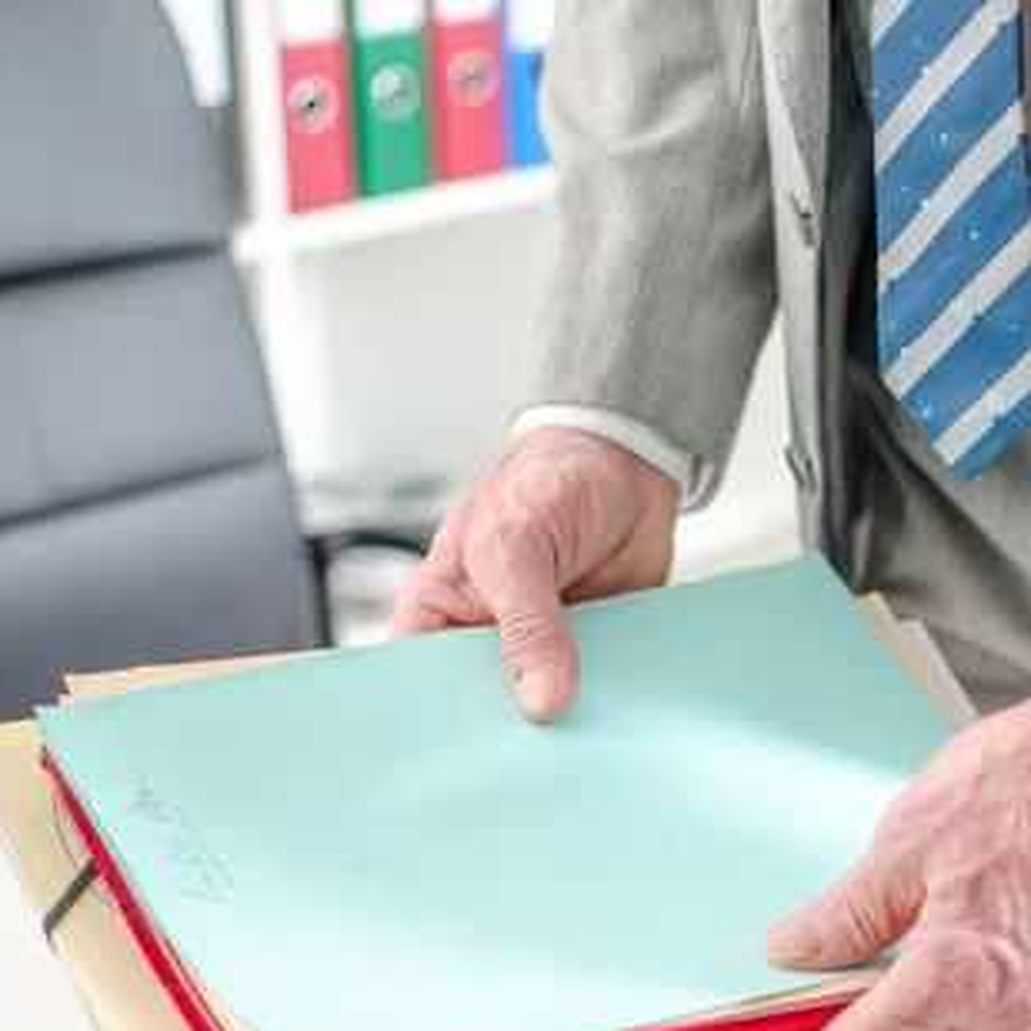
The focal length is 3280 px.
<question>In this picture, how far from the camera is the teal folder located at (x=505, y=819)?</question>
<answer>45.9 inches</answer>
